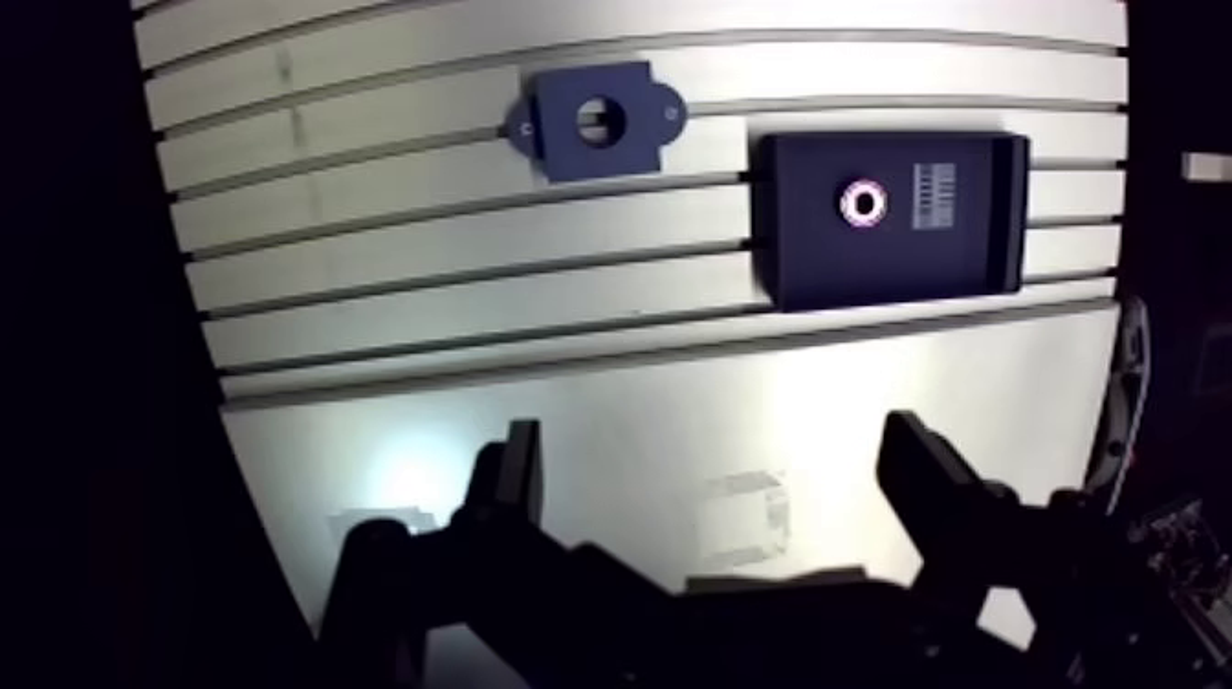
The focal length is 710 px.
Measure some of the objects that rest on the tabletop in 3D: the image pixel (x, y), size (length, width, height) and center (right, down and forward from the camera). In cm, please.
blue plate with hole: [642, 116]; [11.8, 7.4, 2.7]; [-1.2, -14.8, 44.9] cm

